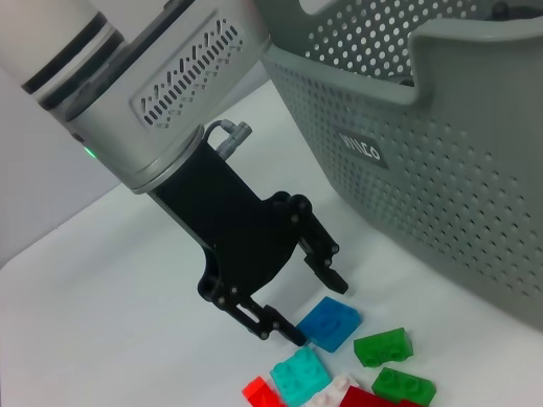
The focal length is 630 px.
The spot at pixel (x=408, y=191) has a depth from the camera of 35.9 centimetres.
The scene depth at the spot at pixel (x=399, y=337) is 37.7 centimetres.
The distance of the spot at pixel (x=207, y=364) from the spot at pixel (x=288, y=397) is about 9.2 centimetres.
Out of the spot at pixel (x=207, y=364) and the spot at pixel (x=231, y=259), the one further from the camera is the spot at pixel (x=207, y=364).
Between the spot at pixel (x=188, y=380) and the spot at pixel (x=219, y=283), the nearer to the camera turns out to be the spot at pixel (x=219, y=283).
The estimated distance from the spot at pixel (x=188, y=380) to the spot at pixel (x=231, y=259) is 13.0 centimetres.
A string stretched from the spot at pixel (x=399, y=337) to the spot at pixel (x=219, y=283) would measure 11.2 centimetres.
The spot at pixel (x=288, y=397) appears at a camera distance of 38.6 centimetres.
